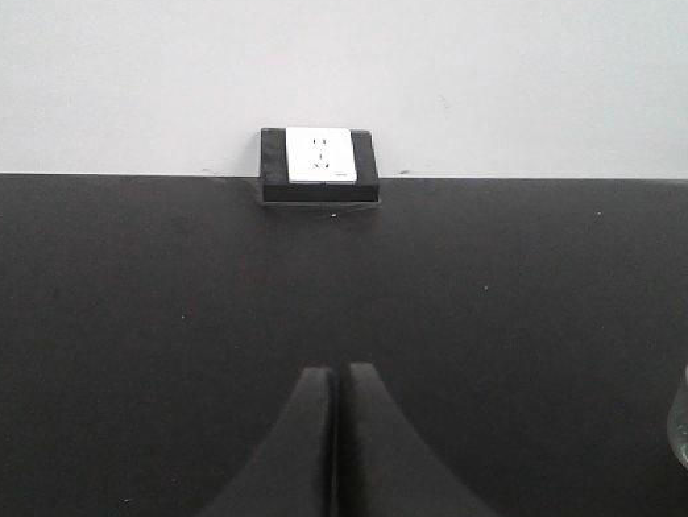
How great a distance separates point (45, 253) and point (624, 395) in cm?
54.4

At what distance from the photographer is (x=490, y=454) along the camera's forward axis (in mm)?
446

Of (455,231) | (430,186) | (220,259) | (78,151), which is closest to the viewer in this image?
(220,259)

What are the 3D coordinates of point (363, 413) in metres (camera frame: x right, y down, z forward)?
(0.003, 0.023, 0.097)

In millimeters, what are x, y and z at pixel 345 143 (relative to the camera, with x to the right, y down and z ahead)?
(3, -150, 840)

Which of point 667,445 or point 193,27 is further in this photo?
point 193,27

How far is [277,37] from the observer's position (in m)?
0.794

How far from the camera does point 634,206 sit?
0.874 meters

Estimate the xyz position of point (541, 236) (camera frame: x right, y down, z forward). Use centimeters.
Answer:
(23.2, -2.6, 76.9)

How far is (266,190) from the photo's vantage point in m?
0.793

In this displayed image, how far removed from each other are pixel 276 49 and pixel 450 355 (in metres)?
0.460

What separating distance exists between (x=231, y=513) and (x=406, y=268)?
23.91 inches

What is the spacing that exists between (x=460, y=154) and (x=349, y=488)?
0.848m

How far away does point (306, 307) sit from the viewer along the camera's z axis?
59.4cm

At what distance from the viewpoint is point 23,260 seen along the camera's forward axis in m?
0.633

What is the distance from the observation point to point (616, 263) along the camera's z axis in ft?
2.372

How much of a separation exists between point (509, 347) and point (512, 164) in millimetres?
440

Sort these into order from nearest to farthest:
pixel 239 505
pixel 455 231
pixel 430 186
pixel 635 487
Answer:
1. pixel 239 505
2. pixel 635 487
3. pixel 455 231
4. pixel 430 186

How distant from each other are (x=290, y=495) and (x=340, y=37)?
79.2cm

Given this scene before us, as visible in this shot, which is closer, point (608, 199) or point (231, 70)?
point (231, 70)

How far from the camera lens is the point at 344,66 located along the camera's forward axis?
32.54 inches

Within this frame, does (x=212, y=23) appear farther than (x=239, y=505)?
Yes

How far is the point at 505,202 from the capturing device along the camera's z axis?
85.6 cm
